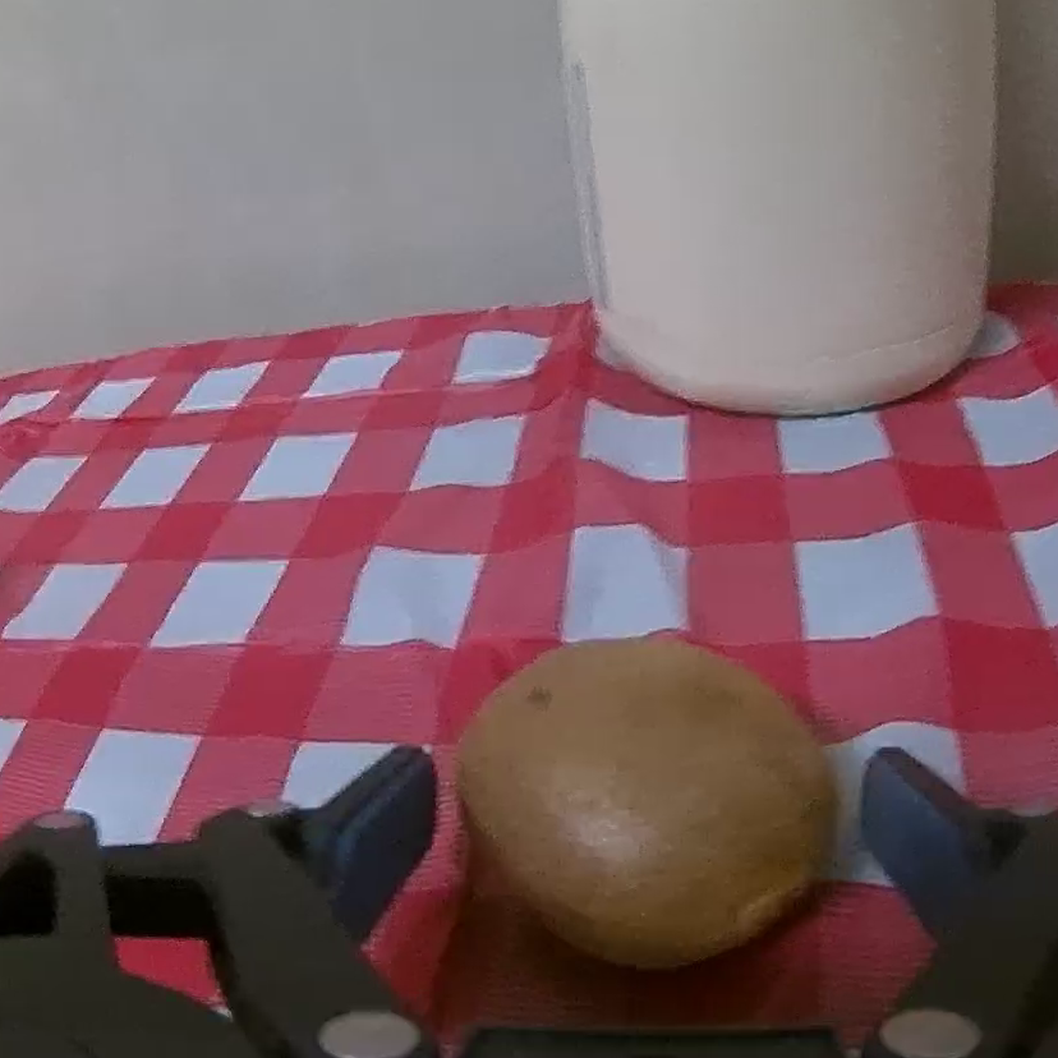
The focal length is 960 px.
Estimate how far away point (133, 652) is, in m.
0.212
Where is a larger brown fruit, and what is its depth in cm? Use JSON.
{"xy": [645, 789], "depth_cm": 12.8}
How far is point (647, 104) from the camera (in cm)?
22.4
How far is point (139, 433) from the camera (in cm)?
30.4
